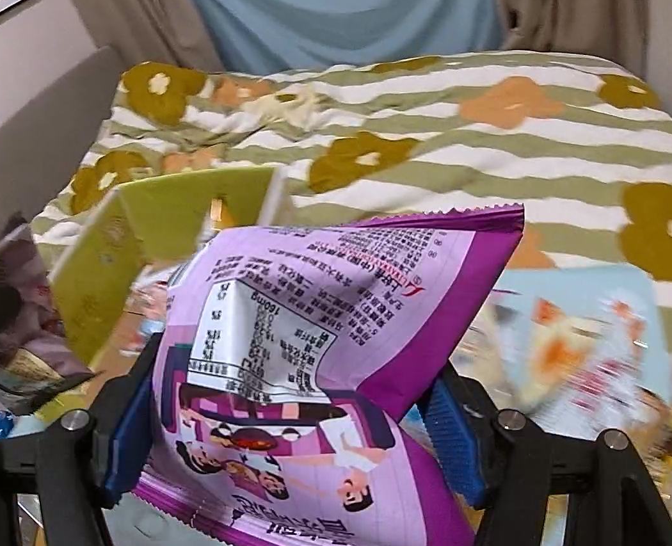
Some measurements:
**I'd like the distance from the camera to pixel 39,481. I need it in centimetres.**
I'd say 4.9 centimetres.

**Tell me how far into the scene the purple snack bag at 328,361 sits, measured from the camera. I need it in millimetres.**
Maybe 89 millimetres.

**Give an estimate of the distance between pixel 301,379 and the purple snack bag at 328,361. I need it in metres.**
Around 0.008 metres, point to point.

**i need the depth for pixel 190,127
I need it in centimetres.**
That's 113.0 centimetres.

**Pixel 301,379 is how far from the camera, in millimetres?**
I'd say 85 millimetres.

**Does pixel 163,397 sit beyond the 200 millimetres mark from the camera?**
no

